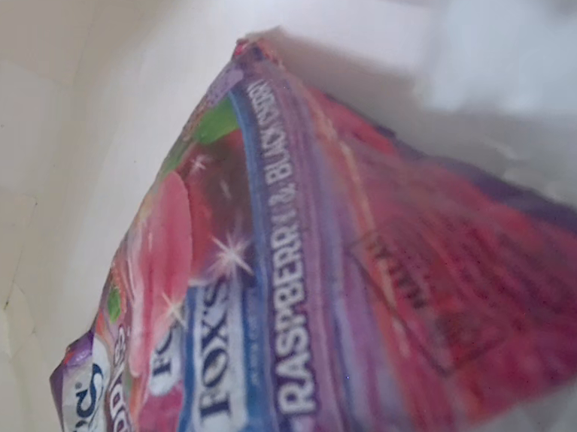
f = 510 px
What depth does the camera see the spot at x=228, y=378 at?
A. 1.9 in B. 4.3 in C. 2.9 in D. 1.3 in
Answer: C.
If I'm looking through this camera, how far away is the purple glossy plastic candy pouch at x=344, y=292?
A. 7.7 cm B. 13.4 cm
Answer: A.
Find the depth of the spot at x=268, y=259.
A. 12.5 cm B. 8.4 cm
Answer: B.
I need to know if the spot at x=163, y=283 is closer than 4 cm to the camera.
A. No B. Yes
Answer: A.
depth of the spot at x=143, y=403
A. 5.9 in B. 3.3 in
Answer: B.
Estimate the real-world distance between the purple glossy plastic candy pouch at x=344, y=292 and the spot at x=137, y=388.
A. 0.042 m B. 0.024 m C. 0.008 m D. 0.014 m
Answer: A.
